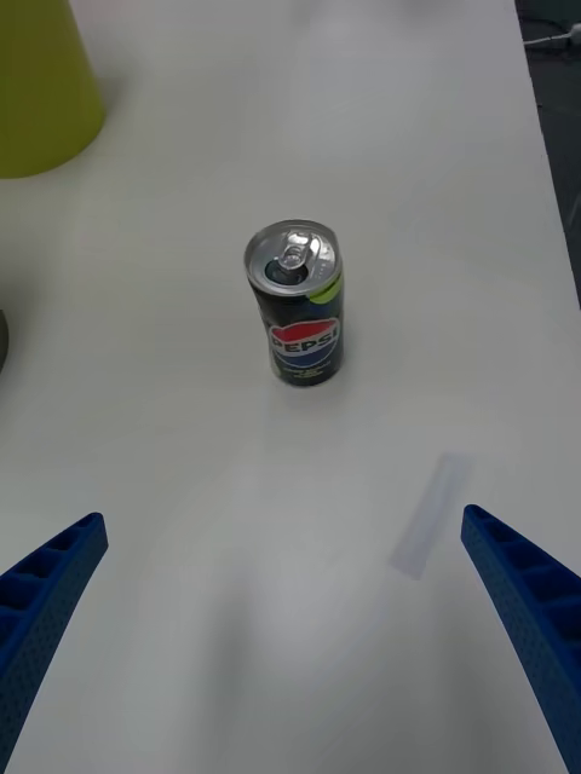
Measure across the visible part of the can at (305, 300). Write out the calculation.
Actual size ≈ 4.7 cm
Endpoints: (260, 312), (343, 291)
Size in the image = √((343 - 260)² + (312 - 291)²) = 86 px
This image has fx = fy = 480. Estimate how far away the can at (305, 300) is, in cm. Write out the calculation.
Depth = focal length × actual size / size in the image = 480 × 4.7 / 86 = 26.2 cm
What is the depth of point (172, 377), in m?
0.34
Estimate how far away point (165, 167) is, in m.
0.45
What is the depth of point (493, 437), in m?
0.30
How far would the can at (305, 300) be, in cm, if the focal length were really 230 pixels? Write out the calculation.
Depth = focal length × actual size / size in the image = 230 × 4.7 / 86 = 12.6 cm
